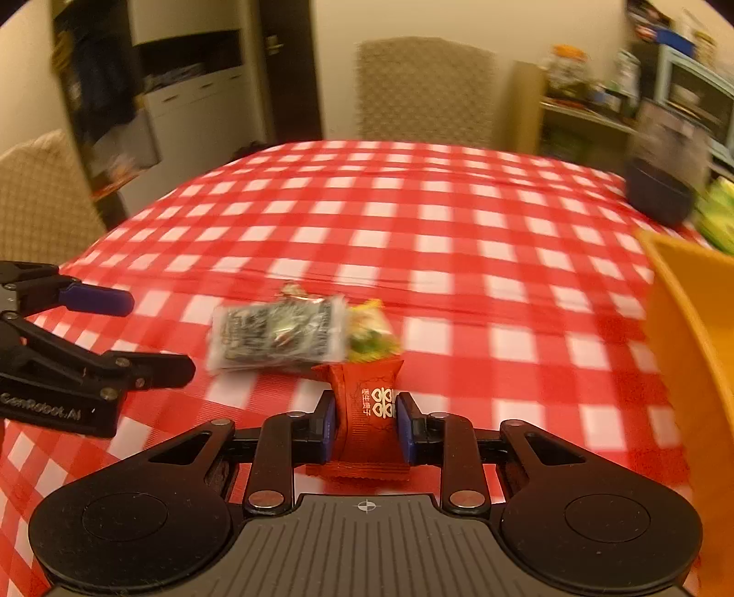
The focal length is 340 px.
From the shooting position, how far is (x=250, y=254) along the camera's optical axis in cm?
27.8

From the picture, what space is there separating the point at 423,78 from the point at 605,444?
1.056 meters

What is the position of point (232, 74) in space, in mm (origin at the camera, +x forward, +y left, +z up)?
(2095, 1073, 1954)

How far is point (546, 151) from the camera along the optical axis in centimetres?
101.2

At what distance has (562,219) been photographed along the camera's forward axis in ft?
1.002

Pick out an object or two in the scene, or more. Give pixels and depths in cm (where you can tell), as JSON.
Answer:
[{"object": "dark bowl", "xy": [658, 193]}, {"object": "orange bin", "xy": [688, 331]}, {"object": "red snack packet", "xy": [369, 413], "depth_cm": 12.7}, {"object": "yellow-green packet", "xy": [369, 332], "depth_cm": 19.3}]

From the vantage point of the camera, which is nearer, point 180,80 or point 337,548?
point 337,548

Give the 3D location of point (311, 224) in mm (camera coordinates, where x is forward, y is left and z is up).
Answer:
(307, 50, 86)

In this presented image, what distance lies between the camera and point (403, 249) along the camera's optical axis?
271 millimetres

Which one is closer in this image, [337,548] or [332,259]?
[337,548]

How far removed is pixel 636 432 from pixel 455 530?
0.172 metres

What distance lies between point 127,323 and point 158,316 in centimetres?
3.2

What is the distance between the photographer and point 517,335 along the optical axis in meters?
0.200

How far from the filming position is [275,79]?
242.7cm

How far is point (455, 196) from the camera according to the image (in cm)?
33.7

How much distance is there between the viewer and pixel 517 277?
24.0cm

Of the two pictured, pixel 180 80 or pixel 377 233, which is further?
pixel 180 80

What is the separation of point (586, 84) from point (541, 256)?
95.3 cm
